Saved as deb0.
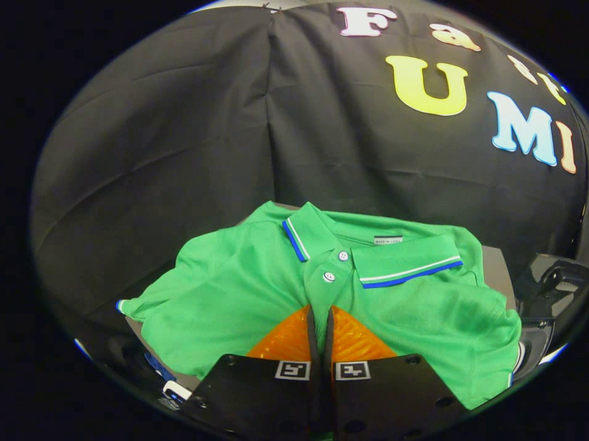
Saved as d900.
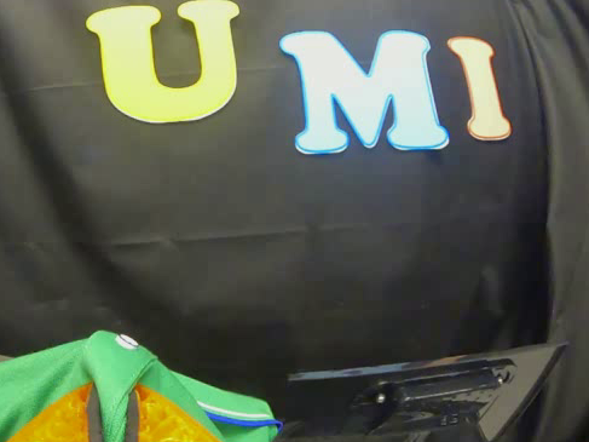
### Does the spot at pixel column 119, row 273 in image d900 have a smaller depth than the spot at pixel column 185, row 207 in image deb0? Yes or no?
no

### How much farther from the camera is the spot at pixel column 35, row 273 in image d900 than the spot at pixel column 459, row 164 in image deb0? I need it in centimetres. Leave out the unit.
22.2

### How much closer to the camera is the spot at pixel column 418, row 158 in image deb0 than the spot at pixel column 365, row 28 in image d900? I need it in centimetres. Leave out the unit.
21.5

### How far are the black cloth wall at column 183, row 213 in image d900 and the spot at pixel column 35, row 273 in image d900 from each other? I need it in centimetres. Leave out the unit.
38.1

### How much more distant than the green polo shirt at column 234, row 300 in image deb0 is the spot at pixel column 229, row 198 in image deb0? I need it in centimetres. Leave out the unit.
51.9

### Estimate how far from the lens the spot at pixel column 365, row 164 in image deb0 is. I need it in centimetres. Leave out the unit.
70.7

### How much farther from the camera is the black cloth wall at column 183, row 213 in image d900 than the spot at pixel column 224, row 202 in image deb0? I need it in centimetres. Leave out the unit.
15.2

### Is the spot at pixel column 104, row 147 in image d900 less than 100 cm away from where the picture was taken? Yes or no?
yes

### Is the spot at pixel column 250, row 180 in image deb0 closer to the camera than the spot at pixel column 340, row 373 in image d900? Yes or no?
no

